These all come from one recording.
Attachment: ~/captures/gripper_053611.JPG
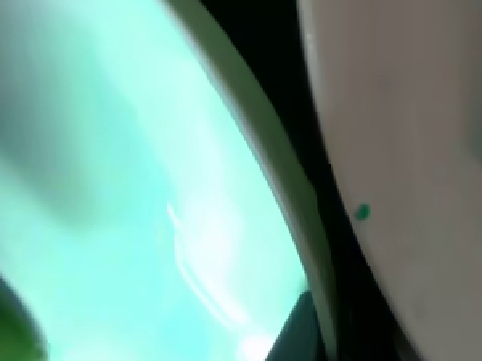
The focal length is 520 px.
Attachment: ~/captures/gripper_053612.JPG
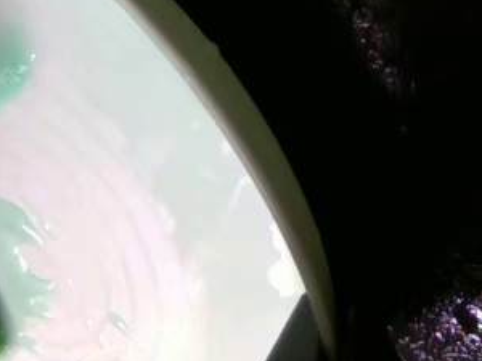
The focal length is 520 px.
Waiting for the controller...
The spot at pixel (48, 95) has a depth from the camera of 0.104 metres.
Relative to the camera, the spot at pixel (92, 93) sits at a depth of 0.099 metres.
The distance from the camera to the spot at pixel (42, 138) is 0.111 metres.
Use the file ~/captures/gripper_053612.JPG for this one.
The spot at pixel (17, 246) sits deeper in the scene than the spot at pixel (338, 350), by 0.053 metres.
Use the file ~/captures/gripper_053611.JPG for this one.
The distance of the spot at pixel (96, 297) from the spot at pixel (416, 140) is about 0.091 metres.
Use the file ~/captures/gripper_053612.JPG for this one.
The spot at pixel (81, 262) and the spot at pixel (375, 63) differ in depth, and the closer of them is the spot at pixel (375, 63).
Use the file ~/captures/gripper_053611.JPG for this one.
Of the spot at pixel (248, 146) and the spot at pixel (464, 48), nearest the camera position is the spot at pixel (464, 48).
